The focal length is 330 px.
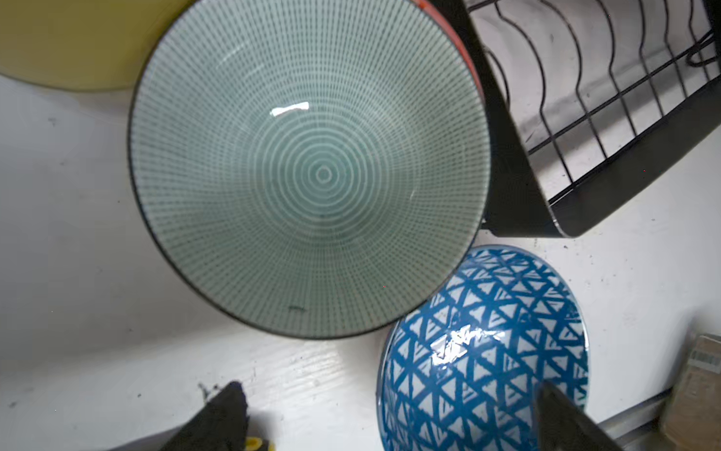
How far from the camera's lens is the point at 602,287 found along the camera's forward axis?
0.239 meters

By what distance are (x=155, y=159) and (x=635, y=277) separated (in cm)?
32.4

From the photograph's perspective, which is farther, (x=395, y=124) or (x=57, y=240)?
(x=57, y=240)

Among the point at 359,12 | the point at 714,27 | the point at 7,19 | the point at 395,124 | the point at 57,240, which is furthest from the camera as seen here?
the point at 714,27

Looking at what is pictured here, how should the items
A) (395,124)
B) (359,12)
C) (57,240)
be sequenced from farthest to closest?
(57,240), (395,124), (359,12)

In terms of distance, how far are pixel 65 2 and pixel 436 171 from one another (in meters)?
0.117

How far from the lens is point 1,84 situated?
0.504 feet

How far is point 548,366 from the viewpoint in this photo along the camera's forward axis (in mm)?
177

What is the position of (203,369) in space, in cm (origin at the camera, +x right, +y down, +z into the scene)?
(-7.7, 6.7, 17.5)

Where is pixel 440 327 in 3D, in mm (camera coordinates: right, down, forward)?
(49, 56, 195)

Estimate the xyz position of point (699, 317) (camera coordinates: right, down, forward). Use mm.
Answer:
(299, 76, 267)

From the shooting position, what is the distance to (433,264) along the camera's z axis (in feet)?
0.378

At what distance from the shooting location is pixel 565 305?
0.166 meters

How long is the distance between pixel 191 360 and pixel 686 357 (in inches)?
14.54

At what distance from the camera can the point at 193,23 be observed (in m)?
0.101

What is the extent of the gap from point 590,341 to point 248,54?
0.281 metres

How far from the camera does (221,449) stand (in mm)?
87

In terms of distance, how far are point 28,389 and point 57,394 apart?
0.011 m

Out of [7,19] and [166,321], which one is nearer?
[7,19]

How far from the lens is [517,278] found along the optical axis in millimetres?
174

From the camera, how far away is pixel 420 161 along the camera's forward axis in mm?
137

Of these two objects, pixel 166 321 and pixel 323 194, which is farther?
pixel 166 321

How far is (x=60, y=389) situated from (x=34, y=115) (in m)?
0.115
